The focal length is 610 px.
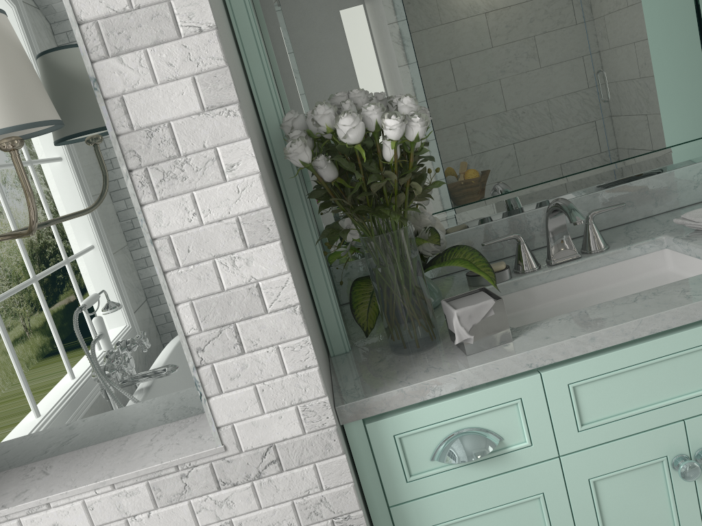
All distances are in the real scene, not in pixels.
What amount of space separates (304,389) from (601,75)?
56.2 inches

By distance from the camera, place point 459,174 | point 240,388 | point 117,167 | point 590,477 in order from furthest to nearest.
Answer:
point 459,174
point 590,477
point 117,167
point 240,388

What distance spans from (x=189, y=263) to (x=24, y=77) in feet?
1.38

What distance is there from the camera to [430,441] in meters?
1.35

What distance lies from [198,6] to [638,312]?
3.67ft

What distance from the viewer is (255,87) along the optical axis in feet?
4.79

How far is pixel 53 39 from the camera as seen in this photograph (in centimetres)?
124

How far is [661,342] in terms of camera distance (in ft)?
4.42

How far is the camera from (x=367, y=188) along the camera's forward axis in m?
1.41

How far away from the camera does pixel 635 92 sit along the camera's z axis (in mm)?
1975

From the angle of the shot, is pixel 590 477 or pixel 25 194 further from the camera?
pixel 590 477

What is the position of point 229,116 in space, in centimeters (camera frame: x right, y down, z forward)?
(-22, -22, 112)

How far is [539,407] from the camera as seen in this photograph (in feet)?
4.44

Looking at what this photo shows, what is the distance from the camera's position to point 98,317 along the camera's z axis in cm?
135

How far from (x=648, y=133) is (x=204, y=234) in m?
1.56

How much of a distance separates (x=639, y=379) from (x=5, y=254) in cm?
142

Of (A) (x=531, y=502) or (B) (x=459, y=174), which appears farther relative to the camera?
(B) (x=459, y=174)

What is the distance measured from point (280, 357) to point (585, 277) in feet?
3.46

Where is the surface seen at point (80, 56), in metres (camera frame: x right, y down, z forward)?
(-0.56, -0.37, 1.25)

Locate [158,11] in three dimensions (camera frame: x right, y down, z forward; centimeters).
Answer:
(-34, -40, 108)

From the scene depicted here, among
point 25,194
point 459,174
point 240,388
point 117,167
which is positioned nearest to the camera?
point 25,194

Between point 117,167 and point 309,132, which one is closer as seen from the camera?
point 117,167

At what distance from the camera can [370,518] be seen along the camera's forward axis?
4.78 ft
